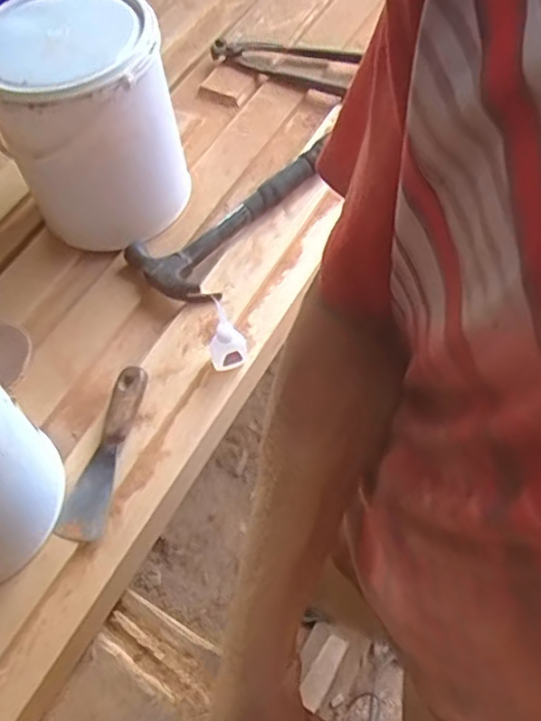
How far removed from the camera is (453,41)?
0.785ft

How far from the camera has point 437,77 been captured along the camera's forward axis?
9.77 inches

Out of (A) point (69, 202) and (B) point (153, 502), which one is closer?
(B) point (153, 502)

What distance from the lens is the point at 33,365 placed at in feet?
2.120

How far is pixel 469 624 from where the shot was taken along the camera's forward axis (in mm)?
375

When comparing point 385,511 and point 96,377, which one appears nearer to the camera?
point 385,511

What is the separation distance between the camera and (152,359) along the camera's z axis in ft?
2.089

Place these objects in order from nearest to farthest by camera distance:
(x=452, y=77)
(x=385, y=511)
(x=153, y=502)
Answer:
(x=452, y=77) < (x=385, y=511) < (x=153, y=502)

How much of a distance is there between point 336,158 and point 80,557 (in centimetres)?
38.0

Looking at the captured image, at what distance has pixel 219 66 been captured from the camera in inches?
36.19

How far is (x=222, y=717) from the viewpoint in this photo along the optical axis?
1.291ft

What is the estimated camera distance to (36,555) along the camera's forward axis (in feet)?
1.783

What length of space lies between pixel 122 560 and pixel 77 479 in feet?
0.278

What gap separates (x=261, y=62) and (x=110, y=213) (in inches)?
13.72

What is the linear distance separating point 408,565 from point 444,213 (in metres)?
0.238

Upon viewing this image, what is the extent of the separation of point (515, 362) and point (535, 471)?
0.054m

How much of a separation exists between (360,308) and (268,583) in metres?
0.181

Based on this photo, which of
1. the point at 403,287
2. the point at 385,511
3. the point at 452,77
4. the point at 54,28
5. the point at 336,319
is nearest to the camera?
the point at 452,77

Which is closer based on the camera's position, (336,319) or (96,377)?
(336,319)

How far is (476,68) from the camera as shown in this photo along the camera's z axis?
234 mm

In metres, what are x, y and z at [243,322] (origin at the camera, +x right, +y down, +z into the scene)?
(-0.028, -0.039, 0.675)

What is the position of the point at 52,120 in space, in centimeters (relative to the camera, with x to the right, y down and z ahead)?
(-19.1, -20.9, 58.1)

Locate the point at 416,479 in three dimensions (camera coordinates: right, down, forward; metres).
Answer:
(0.090, 0.074, 0.399)
